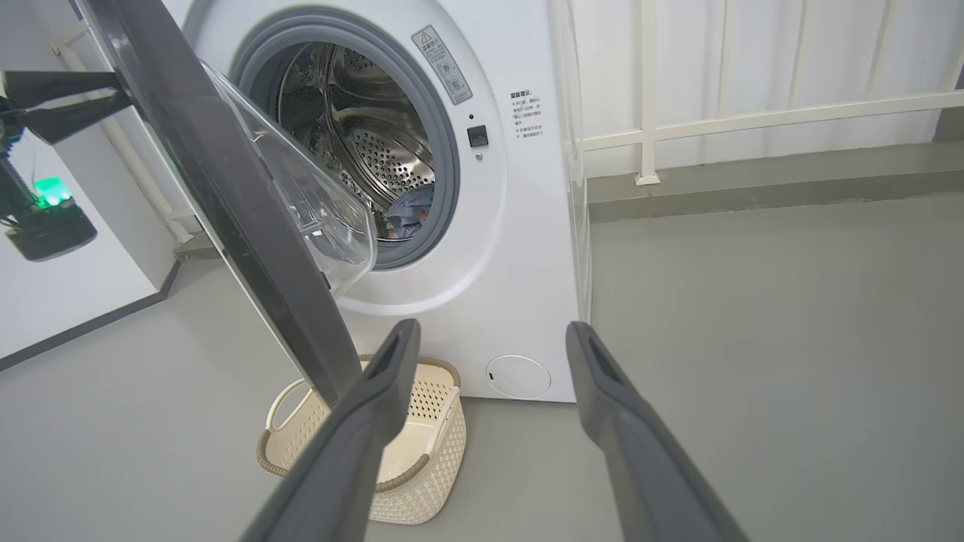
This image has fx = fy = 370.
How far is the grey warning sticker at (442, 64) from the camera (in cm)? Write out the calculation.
True span ≈ 8.1 cm
Edge pixels: (421, 30), (466, 101)
Span in pixels = sqrt((466 - 421)^2 + (101 - 30)^2) = 84 px
Depth = focal length * true span / span in pixels = 370 * 8.1 / 84 = 35.7 cm
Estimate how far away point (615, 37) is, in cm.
97.8
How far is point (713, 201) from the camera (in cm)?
103.7
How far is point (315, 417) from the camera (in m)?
0.574
